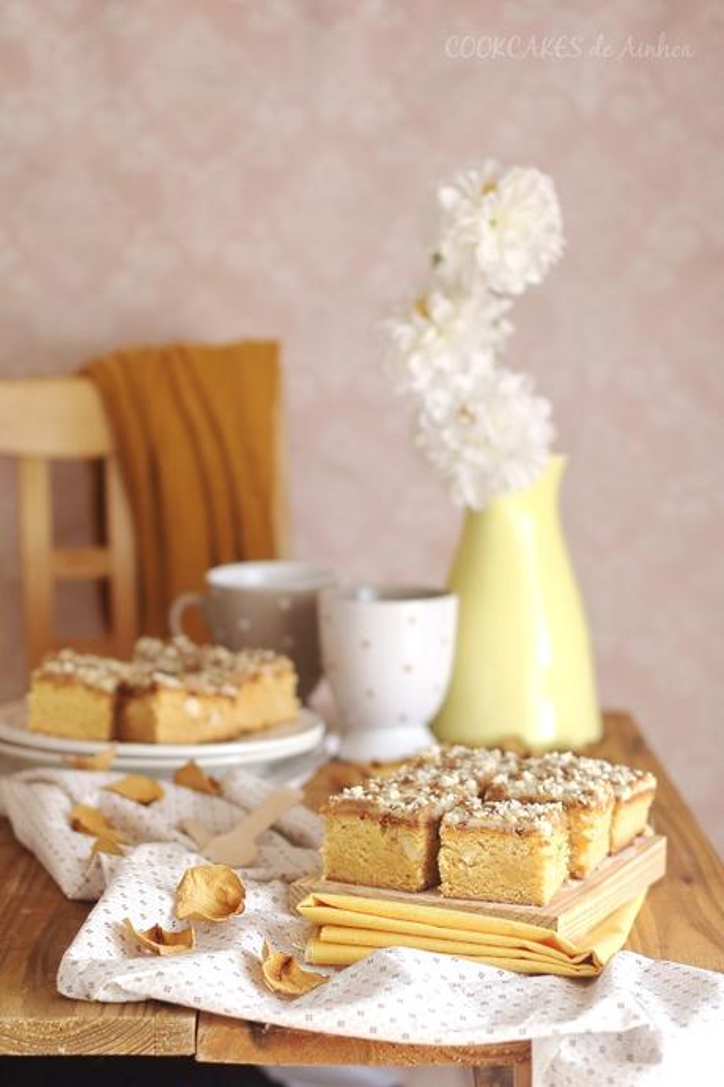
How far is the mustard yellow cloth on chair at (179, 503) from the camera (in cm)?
187.6
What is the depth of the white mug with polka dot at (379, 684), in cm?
154.9
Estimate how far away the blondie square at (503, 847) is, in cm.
117.6
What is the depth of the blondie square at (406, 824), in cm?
119.4
